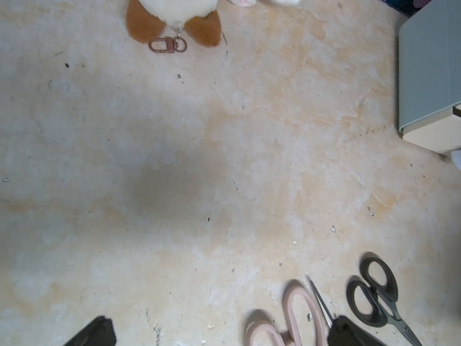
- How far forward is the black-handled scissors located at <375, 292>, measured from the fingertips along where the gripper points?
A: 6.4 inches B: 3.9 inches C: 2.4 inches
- B
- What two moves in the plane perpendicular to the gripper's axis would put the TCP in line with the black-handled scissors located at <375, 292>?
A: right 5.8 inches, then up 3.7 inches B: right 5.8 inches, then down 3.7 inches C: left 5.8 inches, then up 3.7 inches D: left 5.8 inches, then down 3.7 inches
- B
